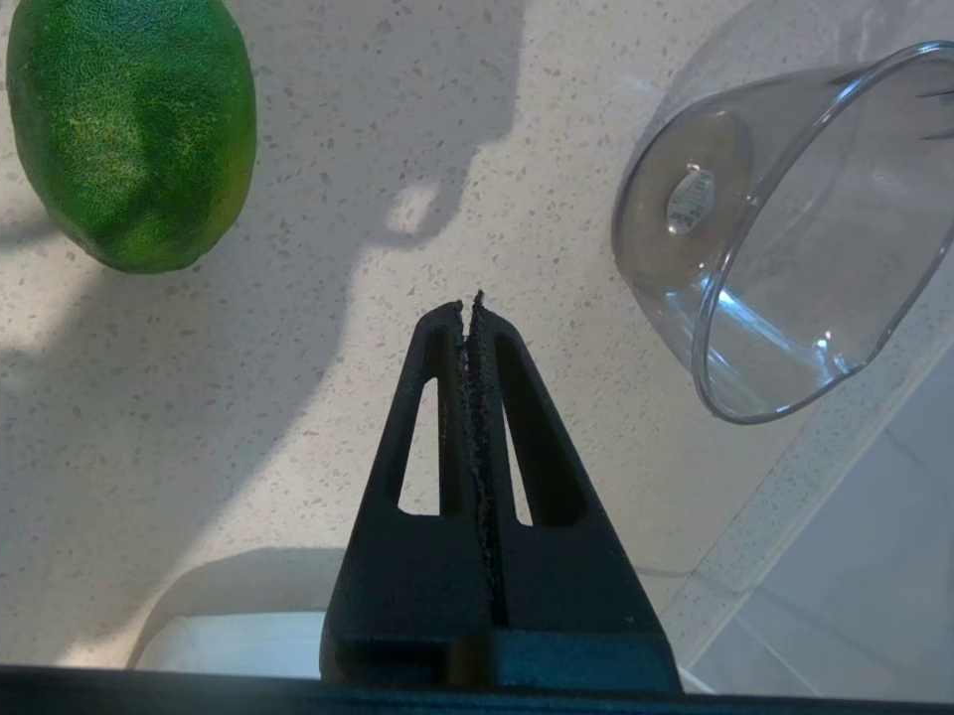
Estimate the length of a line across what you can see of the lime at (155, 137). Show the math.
Real size ≈ 5.8 cm
Endpoints: (14, 137), (255, 137)
Size in the image = 255 − 14 = 241 px
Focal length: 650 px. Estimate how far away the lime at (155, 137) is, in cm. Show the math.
Depth = focal length × real size / size in the image = 650 × 5.8 / 241 = 15.6 cm
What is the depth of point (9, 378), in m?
0.217
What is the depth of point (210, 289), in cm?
23.3
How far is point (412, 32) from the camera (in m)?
0.227
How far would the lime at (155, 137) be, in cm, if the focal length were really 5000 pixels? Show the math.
Depth = focal length × real size / size in the image = 5000 × 5.8 / 241 = 120.3 cm
